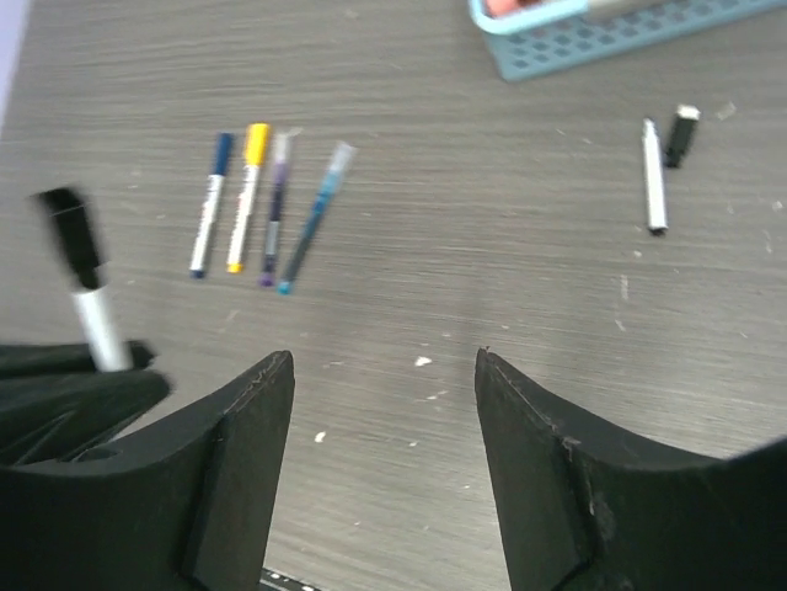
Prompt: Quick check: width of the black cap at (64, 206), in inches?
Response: 0.4

